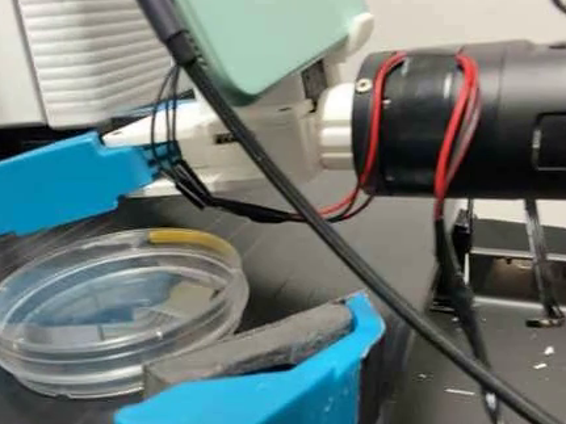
Hey, which is nearer the camera, the spot at pixel (x=171, y=24) or the spot at pixel (x=25, y=163)?
A. the spot at pixel (x=171, y=24)
B. the spot at pixel (x=25, y=163)
Answer:
A.
Hey, which is nearer the camera, the spot at pixel (x=365, y=160) or the spot at pixel (x=195, y=0)?
A. the spot at pixel (x=195, y=0)
B. the spot at pixel (x=365, y=160)
Answer:
A.
Hey, which is nearer the camera, the spot at pixel (x=46, y=171) or the spot at pixel (x=243, y=19)?
A. the spot at pixel (x=46, y=171)
B. the spot at pixel (x=243, y=19)
Answer:
B.
